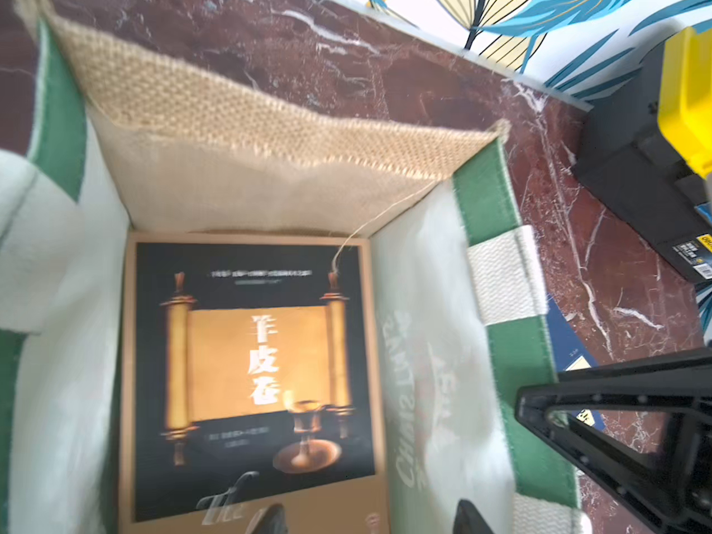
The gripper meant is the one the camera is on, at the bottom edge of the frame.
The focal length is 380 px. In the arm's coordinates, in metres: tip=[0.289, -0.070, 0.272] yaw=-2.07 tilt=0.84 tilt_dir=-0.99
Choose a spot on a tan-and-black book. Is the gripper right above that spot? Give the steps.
Tan-and-black book: at (252, 377)
Where the gripper would land: (258, 455)
Offset right in the image ≈ -0.006 m
Offset up in the image ≈ 0.041 m
Image right, in the arm's axes = (cos(yaw), sin(yaw)) = (cos(-2.07), sin(-2.07)) = (-0.479, -0.878)
Image up, in the arm's axes = (-sin(yaw), cos(yaw)) = (0.878, -0.479)
Move = offset right × image right + offset up × image up = -0.006 × (-0.479, -0.878) + 0.041 × (0.878, -0.479) = (0.039, -0.014) m
Target = tip + move = (0.289, -0.070) + (0.039, -0.014) = (0.328, -0.084) m
Length of the move = √(0.039² + (-0.014)²) = 0.041 m
Lined up (within 0.02 m)? 0.041 ≥ 0.02, so no
